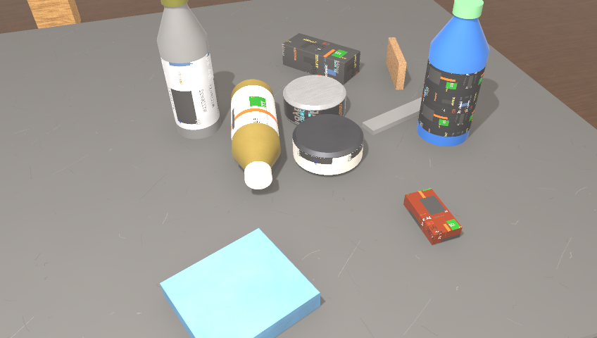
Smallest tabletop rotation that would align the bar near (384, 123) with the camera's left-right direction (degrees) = 33
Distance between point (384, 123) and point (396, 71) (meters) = 0.11
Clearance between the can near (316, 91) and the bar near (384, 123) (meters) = 0.03
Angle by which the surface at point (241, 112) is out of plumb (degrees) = 59
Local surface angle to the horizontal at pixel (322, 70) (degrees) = 90
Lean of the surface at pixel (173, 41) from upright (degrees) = 24
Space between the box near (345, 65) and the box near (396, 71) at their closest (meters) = 0.05
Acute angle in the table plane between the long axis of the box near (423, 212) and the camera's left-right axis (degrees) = 72
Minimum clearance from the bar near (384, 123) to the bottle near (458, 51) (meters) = 0.01
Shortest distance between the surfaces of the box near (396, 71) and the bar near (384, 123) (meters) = 0.04
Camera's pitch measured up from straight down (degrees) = 49
